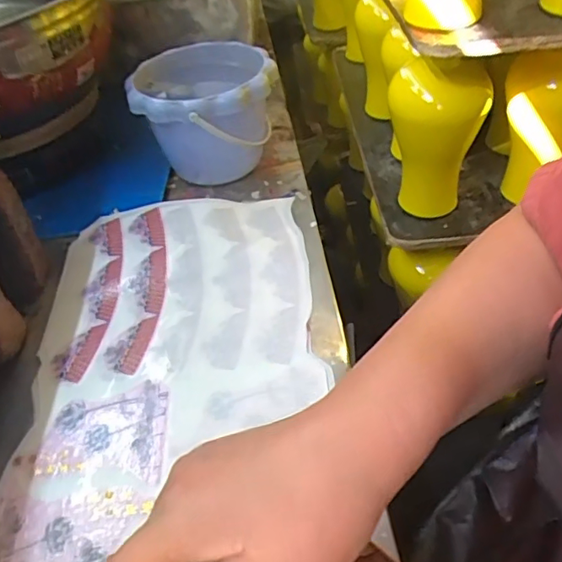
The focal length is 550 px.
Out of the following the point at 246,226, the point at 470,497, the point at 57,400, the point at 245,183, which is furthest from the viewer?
the point at 245,183

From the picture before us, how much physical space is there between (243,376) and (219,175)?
12.62 inches

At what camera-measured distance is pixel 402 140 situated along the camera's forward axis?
592mm

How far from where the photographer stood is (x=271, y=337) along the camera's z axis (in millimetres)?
447

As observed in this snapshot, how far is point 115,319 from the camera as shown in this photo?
0.488 m

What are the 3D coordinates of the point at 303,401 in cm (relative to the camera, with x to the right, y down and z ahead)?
(1.6, 8.8, 40.5)

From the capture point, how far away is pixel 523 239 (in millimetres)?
328

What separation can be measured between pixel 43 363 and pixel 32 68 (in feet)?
0.915

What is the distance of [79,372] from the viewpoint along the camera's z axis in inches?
17.64

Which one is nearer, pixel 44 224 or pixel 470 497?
pixel 470 497

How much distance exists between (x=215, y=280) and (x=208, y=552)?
316 mm

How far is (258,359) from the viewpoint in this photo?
432 millimetres

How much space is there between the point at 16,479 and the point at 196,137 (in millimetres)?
362

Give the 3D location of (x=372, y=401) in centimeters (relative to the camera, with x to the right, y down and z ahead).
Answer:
(3.9, 5.2, 23.8)

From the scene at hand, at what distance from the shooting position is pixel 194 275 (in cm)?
51.0

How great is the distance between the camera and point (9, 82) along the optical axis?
0.509 m

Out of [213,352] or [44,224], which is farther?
[44,224]

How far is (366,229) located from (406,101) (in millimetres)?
549

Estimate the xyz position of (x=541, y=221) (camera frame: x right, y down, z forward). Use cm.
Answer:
(15.0, -3.4, 31.9)

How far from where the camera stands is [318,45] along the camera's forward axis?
124.3 centimetres

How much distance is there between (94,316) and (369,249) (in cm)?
70.8

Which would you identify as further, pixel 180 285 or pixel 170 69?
pixel 170 69

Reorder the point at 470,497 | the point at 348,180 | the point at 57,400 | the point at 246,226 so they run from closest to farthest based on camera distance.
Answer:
the point at 470,497 → the point at 57,400 → the point at 246,226 → the point at 348,180
